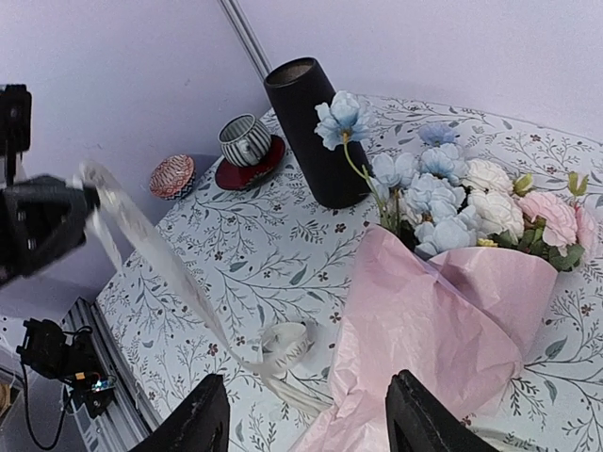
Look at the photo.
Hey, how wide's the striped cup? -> 97 millimetres
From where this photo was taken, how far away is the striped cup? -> 562 millimetres
